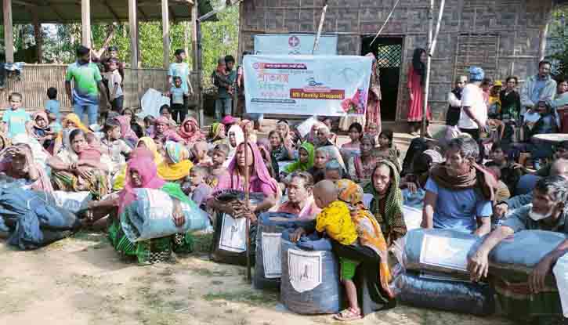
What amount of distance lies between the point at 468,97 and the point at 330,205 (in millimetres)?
3787

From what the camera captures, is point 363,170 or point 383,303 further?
point 363,170

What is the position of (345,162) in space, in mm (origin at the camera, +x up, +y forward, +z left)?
(0, 6227, -747)

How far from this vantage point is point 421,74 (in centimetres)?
1109

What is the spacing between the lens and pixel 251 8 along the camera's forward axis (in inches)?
463

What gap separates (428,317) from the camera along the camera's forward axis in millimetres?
3359

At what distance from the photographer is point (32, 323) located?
10.8ft

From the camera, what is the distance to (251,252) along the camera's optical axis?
13.7 feet

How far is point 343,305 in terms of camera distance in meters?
3.39

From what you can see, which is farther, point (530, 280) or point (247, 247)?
point (247, 247)

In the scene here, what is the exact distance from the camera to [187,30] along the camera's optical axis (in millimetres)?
28219

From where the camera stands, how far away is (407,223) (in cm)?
459

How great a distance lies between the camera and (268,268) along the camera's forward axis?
3688 mm

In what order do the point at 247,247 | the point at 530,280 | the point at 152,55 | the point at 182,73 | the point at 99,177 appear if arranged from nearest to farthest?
the point at 530,280 < the point at 247,247 < the point at 99,177 < the point at 182,73 < the point at 152,55

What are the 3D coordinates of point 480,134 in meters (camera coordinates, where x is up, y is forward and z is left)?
(0.36, 6.60, -2.51)

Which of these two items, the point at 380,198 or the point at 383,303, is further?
the point at 380,198

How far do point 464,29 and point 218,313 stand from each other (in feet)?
31.3

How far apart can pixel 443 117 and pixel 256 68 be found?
4.39 meters

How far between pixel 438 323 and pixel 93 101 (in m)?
6.92

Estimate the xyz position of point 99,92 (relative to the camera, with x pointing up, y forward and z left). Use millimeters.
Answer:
(1231, 9008, 3214)

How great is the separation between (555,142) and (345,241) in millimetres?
4209

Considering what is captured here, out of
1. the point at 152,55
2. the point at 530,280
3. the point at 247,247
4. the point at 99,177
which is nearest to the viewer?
the point at 530,280

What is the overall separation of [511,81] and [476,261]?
683 centimetres
